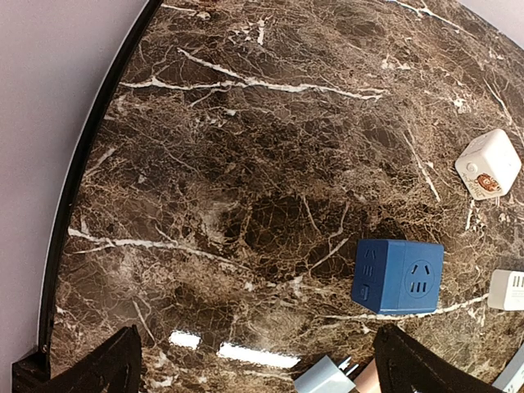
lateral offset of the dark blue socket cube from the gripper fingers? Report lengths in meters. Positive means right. 0.106
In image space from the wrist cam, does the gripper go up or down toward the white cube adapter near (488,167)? up
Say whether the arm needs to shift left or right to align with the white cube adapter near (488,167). right
